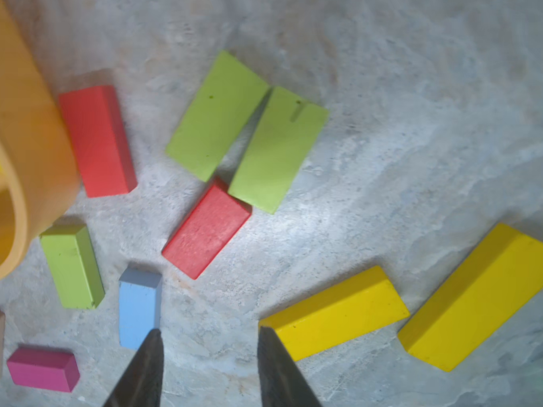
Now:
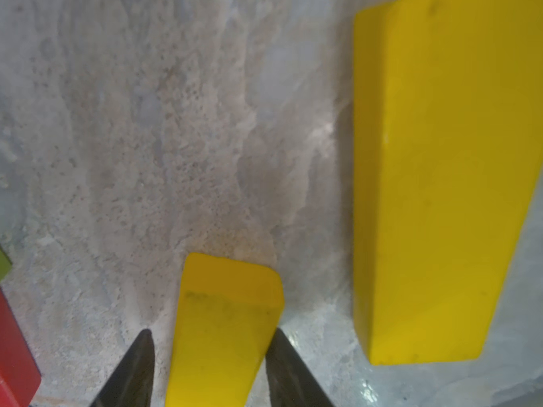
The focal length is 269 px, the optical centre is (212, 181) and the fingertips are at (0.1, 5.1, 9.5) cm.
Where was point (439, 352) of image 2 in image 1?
[437, 361]
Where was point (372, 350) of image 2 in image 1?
[413, 345]
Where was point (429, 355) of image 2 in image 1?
[432, 360]
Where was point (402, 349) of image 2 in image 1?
[425, 351]
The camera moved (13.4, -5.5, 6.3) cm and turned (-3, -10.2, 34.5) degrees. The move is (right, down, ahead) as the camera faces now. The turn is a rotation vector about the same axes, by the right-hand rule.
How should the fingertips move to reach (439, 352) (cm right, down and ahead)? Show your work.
In image 1: (437, 361)
Lens distortion: small
With the camera's turn undone = (437, 361) rotated by (3, 10.2, -34.5) degrees = (604, 175)
Shift in y = 175 − 352 = -177 px
Pixels from centre = 175 − 181 = -6 px
Depth = (focal length × move down − pixels from centre × move ahead) ÷ shift = (269 × (-5.5) − (-6) × 6.3) ÷ (-177) = (-1479.5 − (-37.8)) ÷ (-177) = -1441.7 ÷ (-177) = 8.1 cm
Right of the camera ≈ 6.9 cm
Down from the camera ≈ 4.8 cm
Offset = (right, down, depth) − fingertips = (6.9, 4.8, 8.1) − (0.1, 5.1, 9.5) = (6.8, -0.3, -1.4) cm
Would closing now pinch that exact spot? no
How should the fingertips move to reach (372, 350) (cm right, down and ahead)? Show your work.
In image 1: (413, 345)
Lens distortion: small, but non-square pixels can throw off triangulation
Depth by eye ≈ 7.8 cm
Right of the camera ≈ 4.7 cm
Down from the camera ≈ 4.6 cm
Offset = (right, down, depth) − fingertips = (4.7, 4.6, 7.8) − (0.1, 5.1, 9.5) = (4.6, -0.5, -1.7) cm
Would closing now pinch that exact spot? maybe
